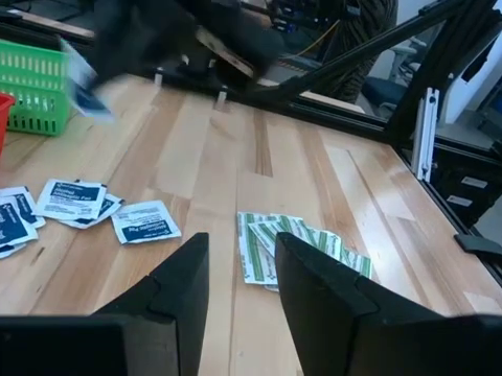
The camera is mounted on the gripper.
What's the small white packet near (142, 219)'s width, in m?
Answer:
Somewhere near 0.047 m.
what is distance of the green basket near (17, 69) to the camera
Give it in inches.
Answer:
Approximately 15.1 in.
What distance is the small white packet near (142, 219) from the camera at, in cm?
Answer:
Maybe 28.1 cm.
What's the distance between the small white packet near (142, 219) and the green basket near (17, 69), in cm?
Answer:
About 25.5 cm.
